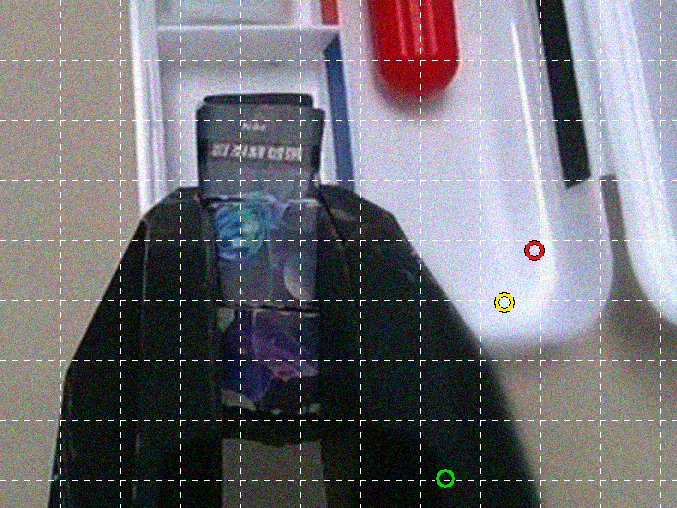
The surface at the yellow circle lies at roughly 0.171 meters from the camera.
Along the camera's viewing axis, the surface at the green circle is 0.080 meters out.
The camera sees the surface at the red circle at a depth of 0.174 meters.
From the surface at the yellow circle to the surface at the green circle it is 0.094 meters.
